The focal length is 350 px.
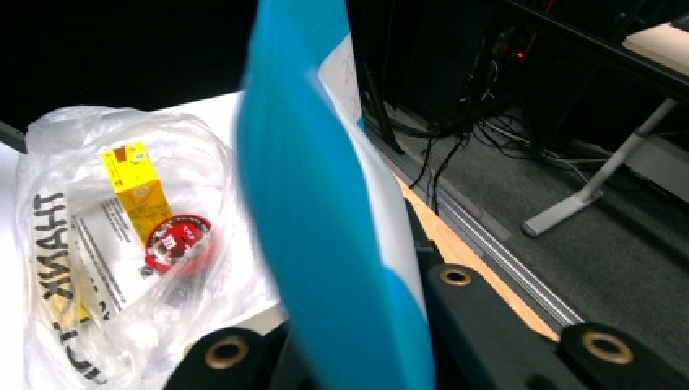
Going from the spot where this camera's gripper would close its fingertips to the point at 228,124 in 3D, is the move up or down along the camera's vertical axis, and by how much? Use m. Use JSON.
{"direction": "up", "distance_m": 0.127}

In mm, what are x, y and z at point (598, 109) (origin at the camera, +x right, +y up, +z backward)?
(1214, 411, -1663)

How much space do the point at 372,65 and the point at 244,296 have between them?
1.43 m

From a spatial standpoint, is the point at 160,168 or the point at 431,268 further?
the point at 160,168

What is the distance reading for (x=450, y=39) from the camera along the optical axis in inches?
58.03

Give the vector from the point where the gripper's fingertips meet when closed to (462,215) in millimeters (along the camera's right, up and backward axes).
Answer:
(469, -69, -1305)

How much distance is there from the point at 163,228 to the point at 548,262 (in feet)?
4.50

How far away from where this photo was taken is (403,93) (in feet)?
5.81

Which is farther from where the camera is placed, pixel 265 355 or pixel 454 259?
pixel 454 259

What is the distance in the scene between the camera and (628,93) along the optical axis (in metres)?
1.54

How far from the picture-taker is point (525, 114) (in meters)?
1.81

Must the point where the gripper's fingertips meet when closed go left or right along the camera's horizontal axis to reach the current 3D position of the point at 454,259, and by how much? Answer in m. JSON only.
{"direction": "right", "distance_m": 0.143}

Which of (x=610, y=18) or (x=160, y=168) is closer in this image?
(x=160, y=168)

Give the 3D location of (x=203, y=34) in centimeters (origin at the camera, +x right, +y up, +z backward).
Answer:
(-49.9, 57.7, -125.5)

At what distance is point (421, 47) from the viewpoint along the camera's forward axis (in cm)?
157.7

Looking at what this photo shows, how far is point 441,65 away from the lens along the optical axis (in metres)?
1.57

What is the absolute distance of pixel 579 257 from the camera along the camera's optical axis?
135.1 cm

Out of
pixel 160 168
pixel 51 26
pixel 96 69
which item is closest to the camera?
pixel 160 168

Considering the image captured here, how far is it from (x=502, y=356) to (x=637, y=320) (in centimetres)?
156.2

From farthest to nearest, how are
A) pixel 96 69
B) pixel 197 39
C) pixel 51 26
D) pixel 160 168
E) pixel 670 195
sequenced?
pixel 670 195
pixel 197 39
pixel 96 69
pixel 51 26
pixel 160 168

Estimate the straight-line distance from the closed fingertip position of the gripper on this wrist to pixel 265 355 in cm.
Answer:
5.9

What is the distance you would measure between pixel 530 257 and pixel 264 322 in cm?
128.2

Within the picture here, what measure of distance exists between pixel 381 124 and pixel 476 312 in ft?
5.30

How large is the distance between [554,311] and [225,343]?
4.512ft

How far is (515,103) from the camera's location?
200.0 centimetres

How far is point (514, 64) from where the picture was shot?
181.4 centimetres

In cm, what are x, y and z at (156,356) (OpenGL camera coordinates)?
(-15.8, -13.6, -29.7)
